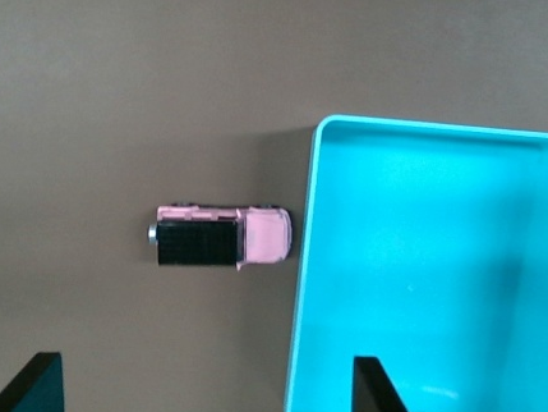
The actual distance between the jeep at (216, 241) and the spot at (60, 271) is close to 17.3 centimeters.
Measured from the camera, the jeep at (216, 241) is 44.3 centimeters away.
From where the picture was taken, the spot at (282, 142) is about 47.4 centimeters away.
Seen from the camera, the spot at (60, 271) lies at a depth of 48.8 centimeters.
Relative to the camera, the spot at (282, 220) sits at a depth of 46.1 centimeters.
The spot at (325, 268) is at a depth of 49.9 centimeters.
